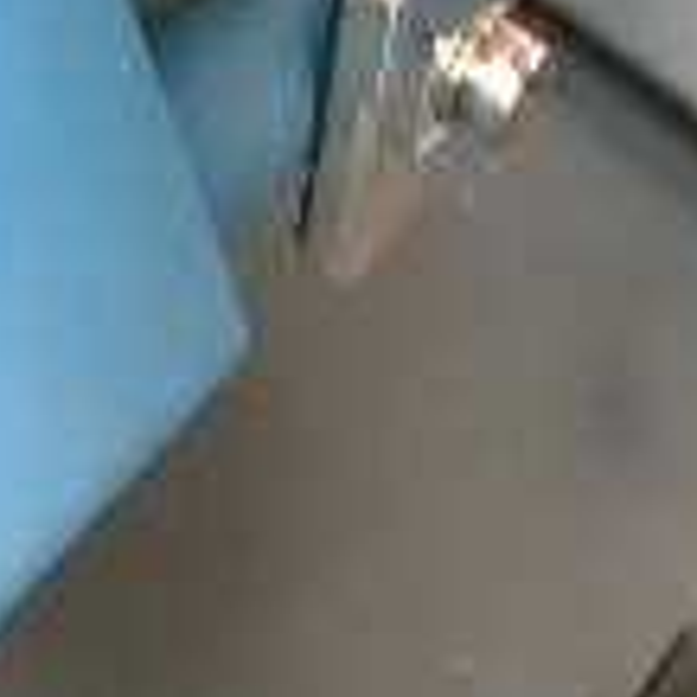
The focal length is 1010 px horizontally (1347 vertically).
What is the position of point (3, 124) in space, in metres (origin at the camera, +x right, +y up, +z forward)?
(-0.034, 0.017, 0.095)

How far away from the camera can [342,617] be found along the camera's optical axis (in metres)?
0.209

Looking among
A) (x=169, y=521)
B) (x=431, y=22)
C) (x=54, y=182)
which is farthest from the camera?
(x=169, y=521)

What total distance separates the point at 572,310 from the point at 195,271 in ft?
0.531

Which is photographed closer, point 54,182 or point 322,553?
point 54,182

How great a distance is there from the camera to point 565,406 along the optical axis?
24.4 cm

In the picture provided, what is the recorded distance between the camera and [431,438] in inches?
9.11

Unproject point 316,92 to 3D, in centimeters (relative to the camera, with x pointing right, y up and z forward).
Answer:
(-0.4, 2.6, 13.5)

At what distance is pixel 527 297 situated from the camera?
0.254 meters

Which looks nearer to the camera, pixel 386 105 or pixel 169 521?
pixel 386 105

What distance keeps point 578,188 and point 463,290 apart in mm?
44

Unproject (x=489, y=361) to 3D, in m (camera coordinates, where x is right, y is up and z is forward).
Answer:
(0.031, -0.002, 0.244)

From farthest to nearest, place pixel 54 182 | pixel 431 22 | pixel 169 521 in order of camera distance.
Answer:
1. pixel 169 521
2. pixel 431 22
3. pixel 54 182

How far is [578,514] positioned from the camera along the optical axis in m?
0.232

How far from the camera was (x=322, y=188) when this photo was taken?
13.7 centimetres

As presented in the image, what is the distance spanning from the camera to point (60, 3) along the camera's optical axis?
0.099 metres

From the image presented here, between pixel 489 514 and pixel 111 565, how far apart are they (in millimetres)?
82

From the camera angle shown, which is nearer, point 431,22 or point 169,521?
point 431,22

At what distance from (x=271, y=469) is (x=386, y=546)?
0.088ft

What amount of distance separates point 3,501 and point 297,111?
58 millimetres

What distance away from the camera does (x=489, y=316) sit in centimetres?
25.0

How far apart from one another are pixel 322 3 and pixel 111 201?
46 mm

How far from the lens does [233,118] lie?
0.125 meters
